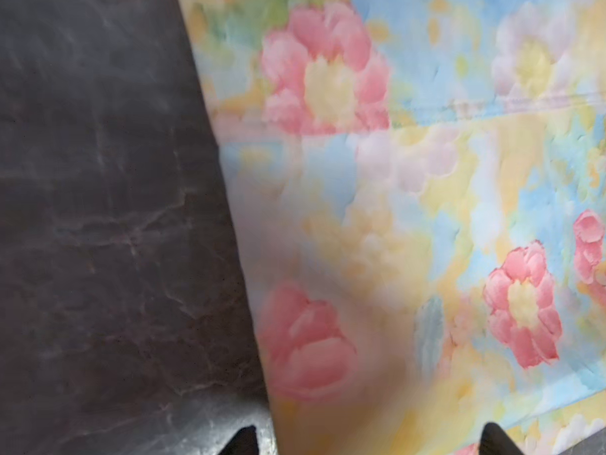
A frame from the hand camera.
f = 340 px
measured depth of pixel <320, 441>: 9.9 cm
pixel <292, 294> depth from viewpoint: 11.0 cm
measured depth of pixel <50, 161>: 12.3 cm
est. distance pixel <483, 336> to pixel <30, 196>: 15.9 cm
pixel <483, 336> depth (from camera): 11.9 cm
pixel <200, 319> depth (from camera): 12.9 cm
